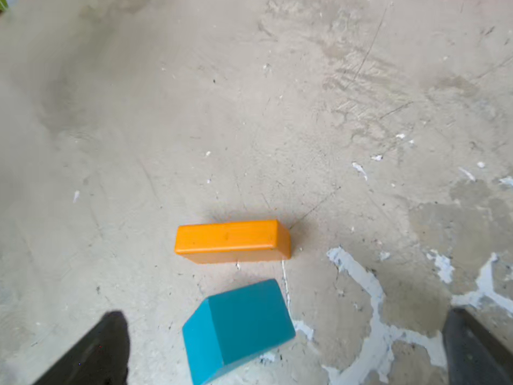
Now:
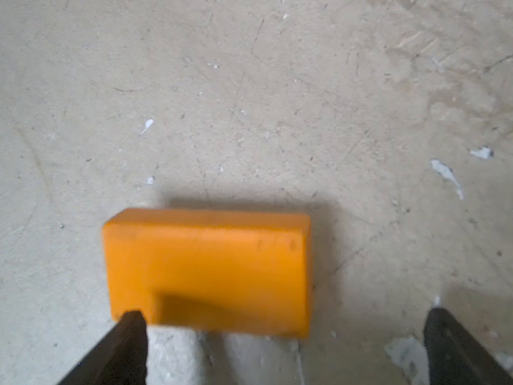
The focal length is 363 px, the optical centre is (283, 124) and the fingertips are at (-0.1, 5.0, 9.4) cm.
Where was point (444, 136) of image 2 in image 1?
[359, 151]
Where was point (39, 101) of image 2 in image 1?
[149, 145]
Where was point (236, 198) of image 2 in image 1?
[253, 187]
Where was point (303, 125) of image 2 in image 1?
[288, 149]
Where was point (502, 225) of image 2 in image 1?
[385, 191]
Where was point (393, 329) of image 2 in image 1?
[330, 244]
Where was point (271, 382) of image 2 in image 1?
[268, 274]
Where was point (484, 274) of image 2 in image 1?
[376, 214]
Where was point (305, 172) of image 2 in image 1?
[289, 172]
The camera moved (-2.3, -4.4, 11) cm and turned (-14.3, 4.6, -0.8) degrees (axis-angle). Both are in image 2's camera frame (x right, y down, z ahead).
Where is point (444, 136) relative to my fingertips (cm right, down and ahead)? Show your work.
Same point in image 1: (359, 151)
Lens distortion: small
Corrected for the turn = (359, 151) rotated by (14.3, -4.6, 0.8) degrees = (330, 61)
Parallax in x = 330 - 444 = -114 px
Pixels from centre = 330 - 283 = 47 px
Depth = (focal length * move right - pixels from centre * move ahead) / parallax = (363 * (-2.3) - 47 * 11) / (-114) = (-834.9 - 517) / (-114) = -1351.9 / (-114) = 11.9 cm
Right of the camera = (x - centre x) * depth / focal length = (444 - 283) * 11.9 / 363 = 5.3 cm
Down from the camera = (y - centre y) * depth / focal length = (136 - 124) * 11.9 / 363 = 0.4 cm
From the fingertips = (right, down, depth) - fingertips = (5.3, 0.4, 11.9) - (-0.1, 5.0, 9.4) = (5.4, -4.6, 2.5) cm
Would the fingertips close on that exact spot? no
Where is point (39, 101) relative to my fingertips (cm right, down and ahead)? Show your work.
Same point in image 1: (149, 145)
Lens distortion: small
Corrected for the turn = (149, 145) rotated by (14.3, -4.6, 0.8) degrees = (112, 50)
Parallax in x = 112 - 39 = 73 px
Pixels from centre = 112 - 283 = -171 px
Depth = (focal length * move right - pixels from centre * move ahead) / parallax = (363 * (-2.3) - (-171) * 11) / 73 = (-834.9 - (-1881)) / 73 = 1046.1 / 73 = 14.3 cm
Right of the camera = (x - centre x) * depth / focal length = (39 - 283) * 14.3 / 363 = -9.6 cm
Down from the camera = (y - centre y) * depth / focal length = (101 - 124) * 14.3 / 363 = -0.9 cm
From the fingertips = (right, down, depth) - fingertips = (-9.6, -0.9, 14.3) - (-0.1, 5.0, 9.4) = (-9.5, -5.9, 4.9) cm
Would the fingertips close on that exact spot? no
